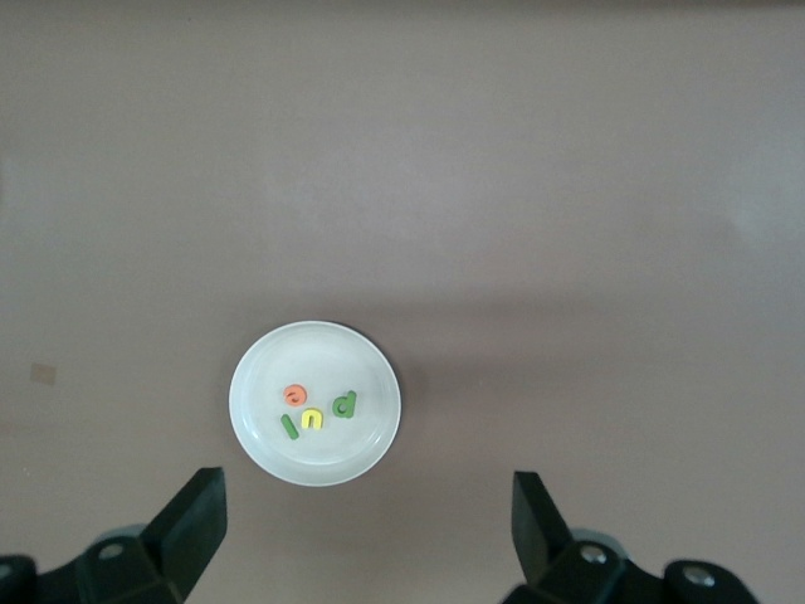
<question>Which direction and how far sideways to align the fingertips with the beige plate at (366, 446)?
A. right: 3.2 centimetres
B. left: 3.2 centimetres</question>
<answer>B. left: 3.2 centimetres</answer>
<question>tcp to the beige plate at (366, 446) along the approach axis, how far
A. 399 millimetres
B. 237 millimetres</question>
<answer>A. 399 millimetres</answer>
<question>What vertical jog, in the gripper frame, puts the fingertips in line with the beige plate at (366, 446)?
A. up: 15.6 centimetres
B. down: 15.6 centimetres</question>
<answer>B. down: 15.6 centimetres</answer>
